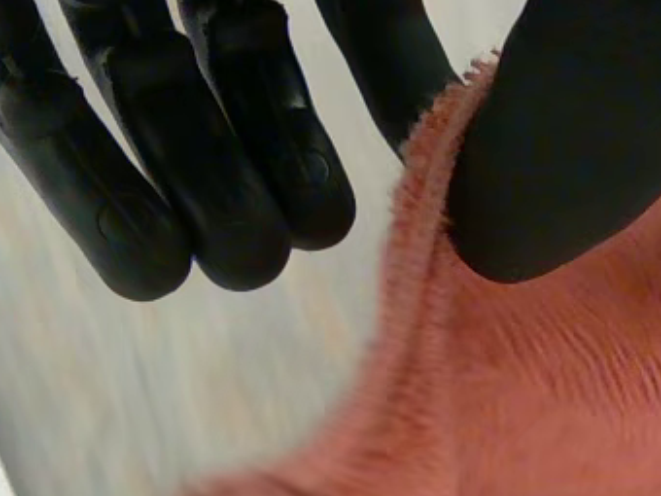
Input: Pixel (61, 279) is how far from the camera? Answer in mm. Number only.
Output: 564
Input: what is distance of the grey table near (189, 409) to the camera
Answer in mm. Number only.
Output: 534
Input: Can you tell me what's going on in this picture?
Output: A black robotic hand is pinching the edge of a fuzzy reddish-pink cloth above a pale, blurry surface.
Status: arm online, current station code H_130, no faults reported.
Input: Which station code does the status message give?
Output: H_130
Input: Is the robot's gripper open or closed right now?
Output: Partly closed, pinching something
